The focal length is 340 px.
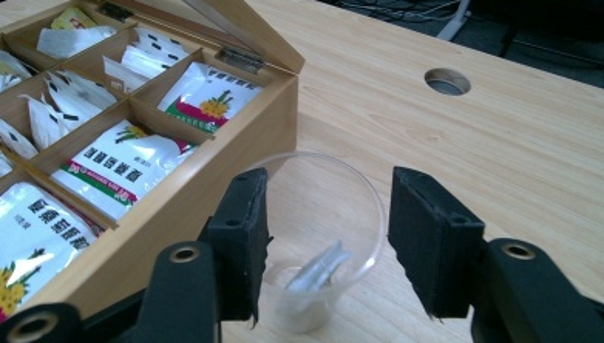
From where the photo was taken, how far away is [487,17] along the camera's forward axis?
1.901 m

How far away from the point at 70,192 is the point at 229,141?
8.6 cm

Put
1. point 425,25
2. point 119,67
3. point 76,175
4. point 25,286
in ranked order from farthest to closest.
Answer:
point 425,25
point 119,67
point 76,175
point 25,286

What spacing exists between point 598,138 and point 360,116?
22.6 centimetres

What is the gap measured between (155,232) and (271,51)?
12.0cm

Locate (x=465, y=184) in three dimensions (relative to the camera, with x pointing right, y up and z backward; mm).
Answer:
(135, -11, -276)

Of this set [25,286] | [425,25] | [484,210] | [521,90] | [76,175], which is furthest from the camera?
[425,25]

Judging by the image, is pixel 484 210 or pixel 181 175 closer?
pixel 181 175

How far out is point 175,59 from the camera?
0.860 feet

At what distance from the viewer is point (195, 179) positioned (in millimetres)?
179

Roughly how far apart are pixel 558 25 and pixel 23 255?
2.450 meters

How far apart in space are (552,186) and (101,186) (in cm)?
33.2

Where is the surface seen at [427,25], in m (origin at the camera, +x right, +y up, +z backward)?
(0.684, 0.799, -1.825)

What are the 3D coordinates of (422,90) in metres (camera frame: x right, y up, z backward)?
(0.127, 0.086, -0.354)

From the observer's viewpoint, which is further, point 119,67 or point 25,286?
point 119,67

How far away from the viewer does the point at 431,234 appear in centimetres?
7.5

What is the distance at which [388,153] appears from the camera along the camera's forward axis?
294 mm

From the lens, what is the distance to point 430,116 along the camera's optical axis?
328 millimetres

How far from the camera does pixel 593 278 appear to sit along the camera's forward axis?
0.229 metres

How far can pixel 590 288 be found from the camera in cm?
22.5

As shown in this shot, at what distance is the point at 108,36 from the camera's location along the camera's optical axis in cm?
27.3

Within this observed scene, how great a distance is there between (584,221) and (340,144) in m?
0.199

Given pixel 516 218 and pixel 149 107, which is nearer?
pixel 149 107
